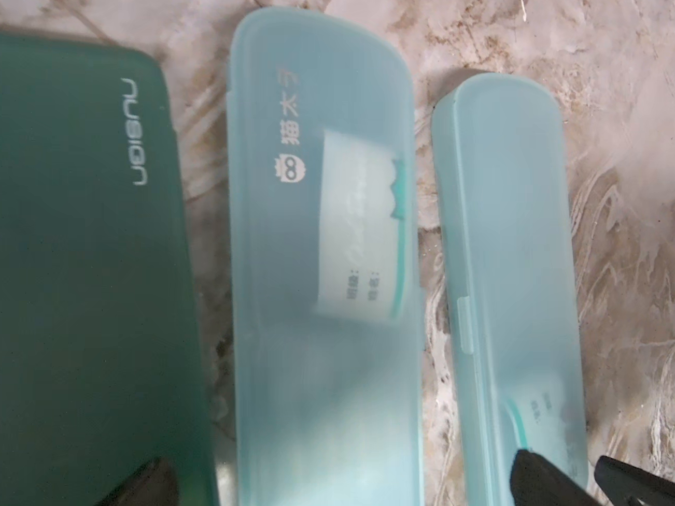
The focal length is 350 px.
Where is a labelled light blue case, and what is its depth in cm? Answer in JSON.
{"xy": [327, 303], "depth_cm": 12.7}
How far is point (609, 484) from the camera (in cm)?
17.5
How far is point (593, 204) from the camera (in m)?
0.22
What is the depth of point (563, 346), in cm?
18.4
